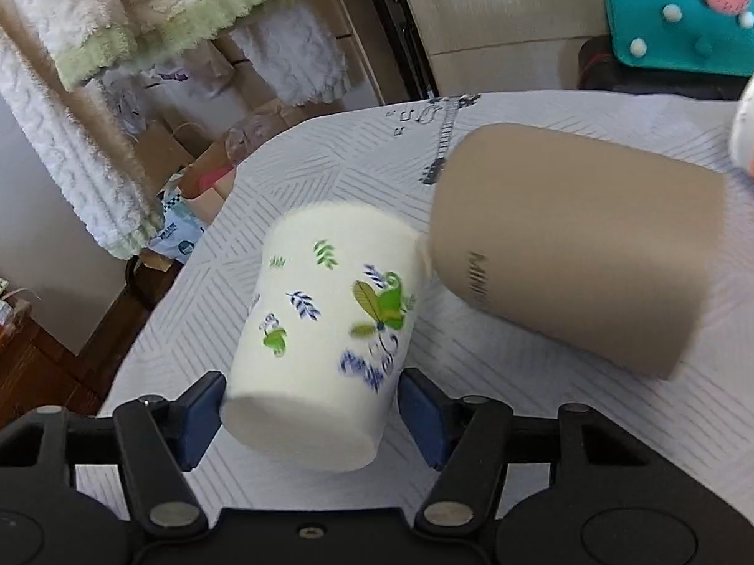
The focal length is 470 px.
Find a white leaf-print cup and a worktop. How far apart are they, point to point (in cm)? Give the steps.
White leaf-print cup: pixel (334, 334), depth ≈ 12.0 cm
Worktop: pixel (678, 428), depth ≈ 12.2 cm
Offset in the image plane ≈ 13.4 cm
Depth offset = 12.2 − 12.0 = 0.2 cm
Total distance = √(offset in the image plane² + depth offset²) = √(13.4² + 0.2²) = 13.4 cm
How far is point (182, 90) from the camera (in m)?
1.096
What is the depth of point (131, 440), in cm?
7.7
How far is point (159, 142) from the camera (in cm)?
125.2
